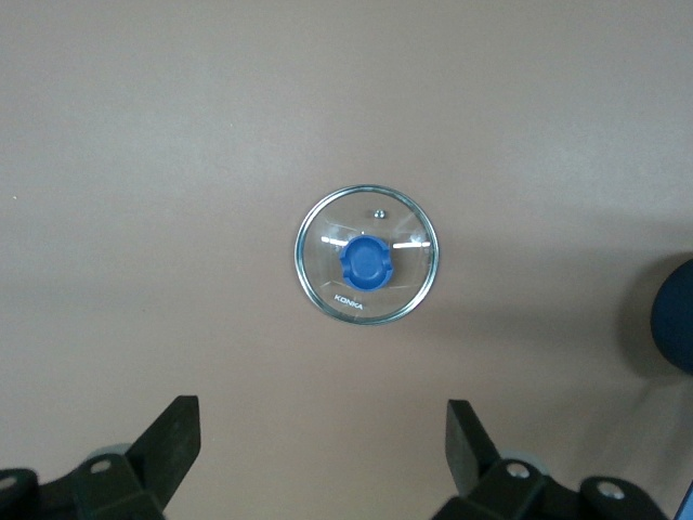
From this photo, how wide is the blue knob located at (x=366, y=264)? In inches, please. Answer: Approximately 2.1 inches.
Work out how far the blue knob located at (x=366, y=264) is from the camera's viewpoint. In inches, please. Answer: Approximately 17.9 inches.
